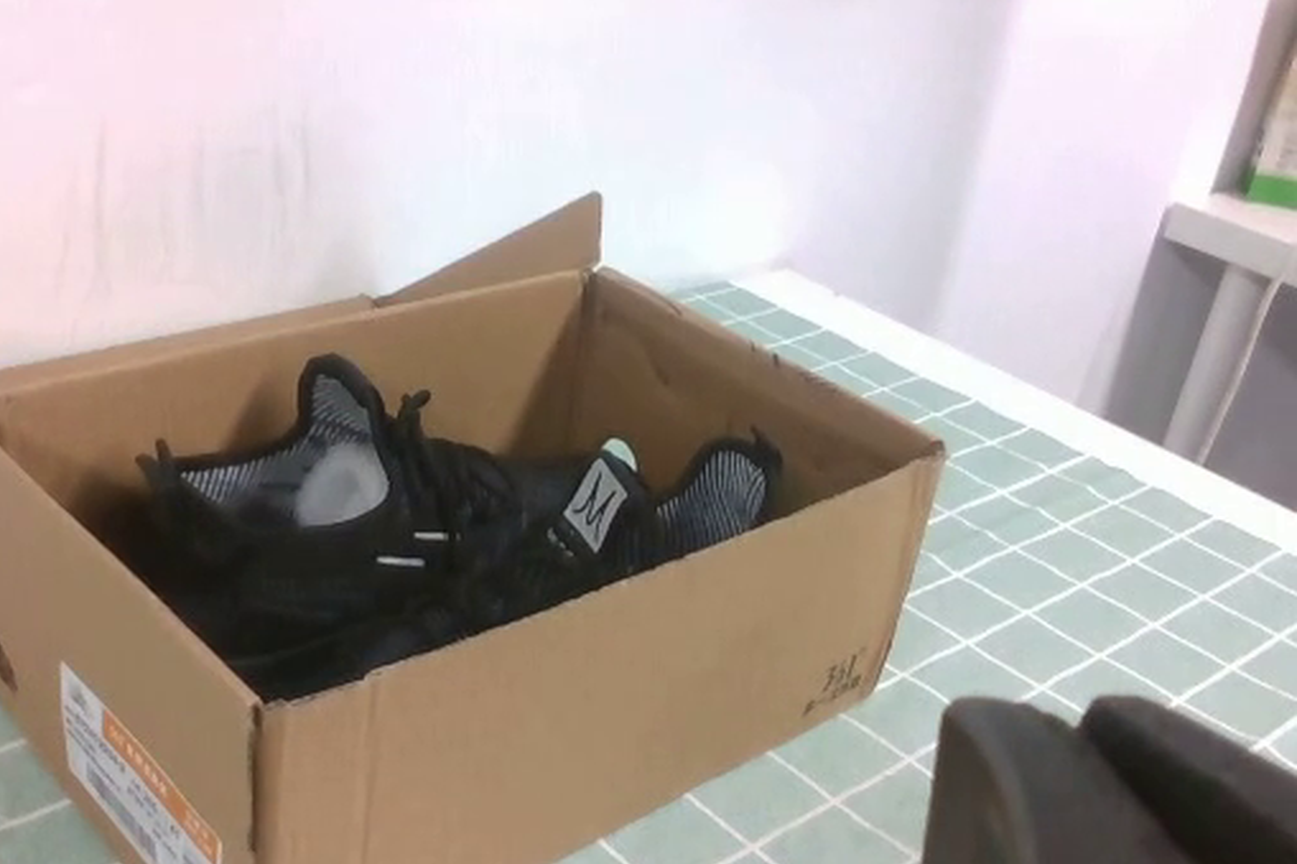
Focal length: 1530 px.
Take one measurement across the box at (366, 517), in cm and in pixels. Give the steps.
True size ≈ 34.4 cm
Opposite edges: (5, 708), (722, 331)
Apparent size = sqrt((722 - 5)^2 + (708 - 331)^2) = 810 px
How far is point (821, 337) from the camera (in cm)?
102.9
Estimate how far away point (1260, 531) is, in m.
0.801
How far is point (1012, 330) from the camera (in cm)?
133.4
